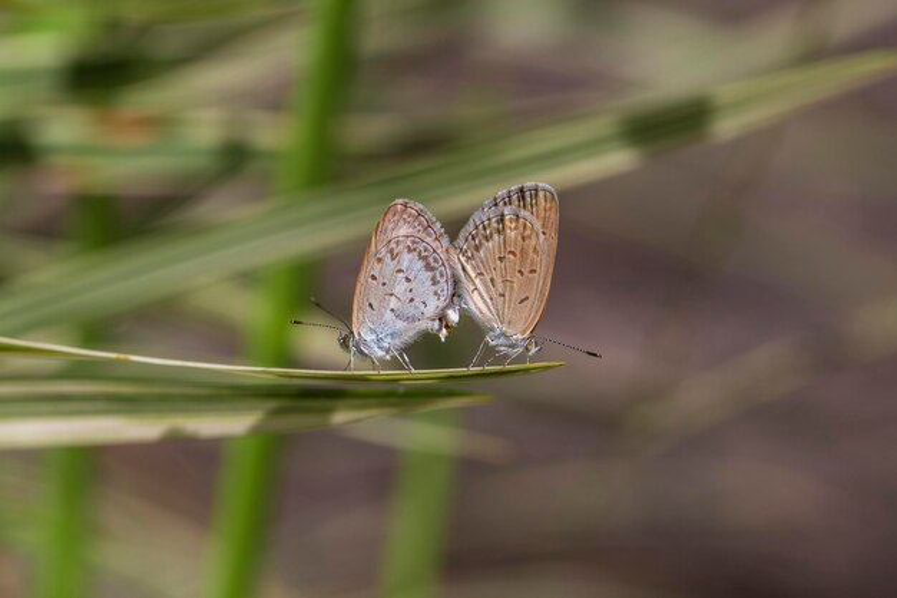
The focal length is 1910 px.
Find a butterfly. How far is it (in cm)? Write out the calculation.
Pixel: (509, 267)
Edges: (505, 363), (517, 185)
Size in pixels = sqrt((517 - 505)^2 + (363 - 185)^2) = 178 px
Physical size: about 1.3 cm
Depth = focal length * physical size / size in pixels = 1910 * 1.3 / 178 = 13.9 cm
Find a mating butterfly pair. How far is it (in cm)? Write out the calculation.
Pixel: (457, 277)
Edges: (297, 323), (555, 240)
Size in pixels = sqrt((555 - 297)^2 + (323 - 240)^2) = 271 px
Physical size: about 2.0 cm
Depth = focal length * physical size / size in pixels = 1910 * 2.0 / 271 = 14.1 cm
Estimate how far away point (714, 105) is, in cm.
12.7
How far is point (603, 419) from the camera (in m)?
0.185
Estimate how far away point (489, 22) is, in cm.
17.1
